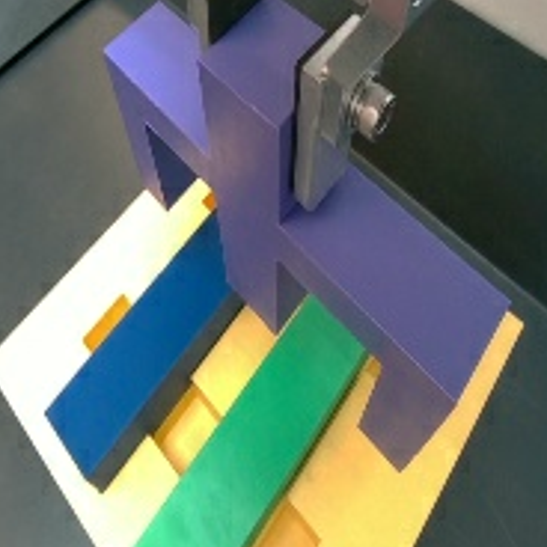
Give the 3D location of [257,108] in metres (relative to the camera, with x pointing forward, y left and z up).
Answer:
(0.127, 0.005, 0.034)

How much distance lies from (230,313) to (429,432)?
0.142 meters

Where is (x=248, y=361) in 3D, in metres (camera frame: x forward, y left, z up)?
(0.273, 0.015, -0.038)

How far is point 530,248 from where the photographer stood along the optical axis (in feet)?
1.083

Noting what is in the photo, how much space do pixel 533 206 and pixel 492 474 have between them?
0.133 m

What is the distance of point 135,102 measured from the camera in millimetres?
193

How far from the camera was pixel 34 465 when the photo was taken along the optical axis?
0.303 m

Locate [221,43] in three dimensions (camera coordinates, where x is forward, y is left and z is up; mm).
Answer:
(137, 16, 53)

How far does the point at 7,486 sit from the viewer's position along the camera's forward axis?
0.978 ft

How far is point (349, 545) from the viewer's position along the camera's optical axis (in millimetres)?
240

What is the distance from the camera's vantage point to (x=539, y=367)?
1.085 ft

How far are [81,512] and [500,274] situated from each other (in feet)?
1.010

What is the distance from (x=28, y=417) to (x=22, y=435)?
0.062 metres

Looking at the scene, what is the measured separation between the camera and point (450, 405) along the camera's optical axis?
0.137 metres

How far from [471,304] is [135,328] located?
0.173m

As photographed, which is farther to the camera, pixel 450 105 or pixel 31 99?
pixel 31 99

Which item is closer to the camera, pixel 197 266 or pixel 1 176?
pixel 197 266

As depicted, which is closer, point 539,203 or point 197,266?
point 197,266

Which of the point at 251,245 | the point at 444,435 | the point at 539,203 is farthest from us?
the point at 539,203

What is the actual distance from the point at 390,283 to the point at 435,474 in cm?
14.0

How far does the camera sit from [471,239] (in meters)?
0.361

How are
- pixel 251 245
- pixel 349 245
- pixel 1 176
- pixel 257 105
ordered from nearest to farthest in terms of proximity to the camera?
1. pixel 257 105
2. pixel 349 245
3. pixel 251 245
4. pixel 1 176

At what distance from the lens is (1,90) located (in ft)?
1.394
